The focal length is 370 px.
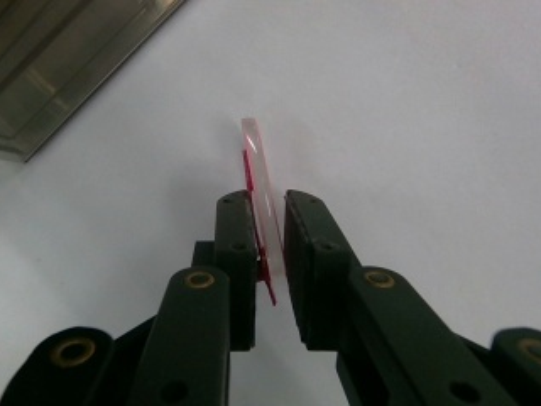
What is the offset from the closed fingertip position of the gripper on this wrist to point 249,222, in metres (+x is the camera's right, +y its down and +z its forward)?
(-0.004, -0.002, -0.026)

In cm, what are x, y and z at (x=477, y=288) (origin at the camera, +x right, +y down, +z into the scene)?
(6.6, 2.7, 12.3)

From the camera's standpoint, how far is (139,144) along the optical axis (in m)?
0.118

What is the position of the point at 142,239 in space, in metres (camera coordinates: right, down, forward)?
(-0.043, 0.012, 0.119)

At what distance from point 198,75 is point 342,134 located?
0.050m

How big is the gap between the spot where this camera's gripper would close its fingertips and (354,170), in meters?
0.034

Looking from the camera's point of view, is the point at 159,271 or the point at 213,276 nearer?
the point at 213,276

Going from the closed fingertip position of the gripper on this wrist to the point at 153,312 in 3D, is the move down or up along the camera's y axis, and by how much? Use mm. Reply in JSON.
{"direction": "down", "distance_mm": 30}

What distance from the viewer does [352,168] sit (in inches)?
4.75

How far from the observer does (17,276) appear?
4.65 inches

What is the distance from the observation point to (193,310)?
6.3 centimetres

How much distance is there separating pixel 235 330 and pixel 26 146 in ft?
0.291

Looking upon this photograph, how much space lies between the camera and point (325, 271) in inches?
2.98

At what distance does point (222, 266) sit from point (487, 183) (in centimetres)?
9.3

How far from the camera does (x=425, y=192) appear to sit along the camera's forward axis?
12.2cm

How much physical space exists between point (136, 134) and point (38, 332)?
76 millimetres

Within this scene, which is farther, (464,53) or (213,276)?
(464,53)

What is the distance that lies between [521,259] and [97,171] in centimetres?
14.0

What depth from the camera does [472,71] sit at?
0.121m

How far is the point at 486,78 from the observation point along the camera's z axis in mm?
121

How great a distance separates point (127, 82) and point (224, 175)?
4.5 cm

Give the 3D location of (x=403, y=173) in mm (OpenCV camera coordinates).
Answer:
(42, -9, 121)

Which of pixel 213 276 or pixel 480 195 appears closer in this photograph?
pixel 213 276

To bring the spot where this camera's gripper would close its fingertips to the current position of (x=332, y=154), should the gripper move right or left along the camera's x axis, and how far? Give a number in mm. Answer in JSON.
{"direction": "right", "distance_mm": 21}

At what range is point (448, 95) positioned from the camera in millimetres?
121
